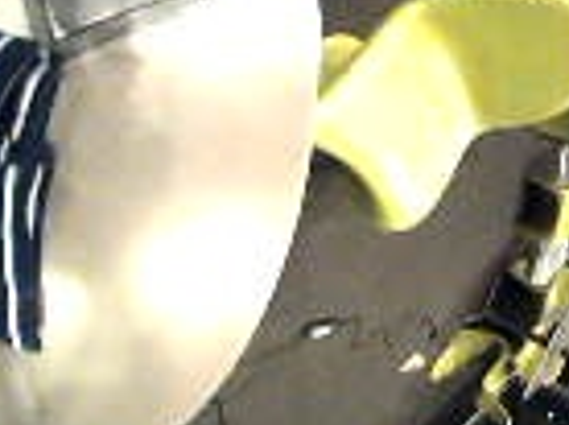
What's the depth to the surface at 278,96? Measure in centimeters.
Around 23.8 cm
What's the depth to the surface at 311,72? Measure in centimeters.
Around 24.0 cm
What's the depth to the surface at 125,249? Measure in centimeters.
Around 23.3 cm
What's the depth to the surface at 496,253? Measure in centimeters.
Around 216.6 cm
What's the depth to the surface at 216,80? Measure in centimeters.
Around 21.4 cm
What's the depth to the surface at 554,76? Measure in centimeters.
Around 50.9 cm
What's the distance from my viewpoint to the surface at 492,18? Measure in centimeters.
Around 48.5 cm
Measure how far the surface at 311,72 and the surface at 492,18 are from each other. Measure in centimeters.
Around 57.7 cm
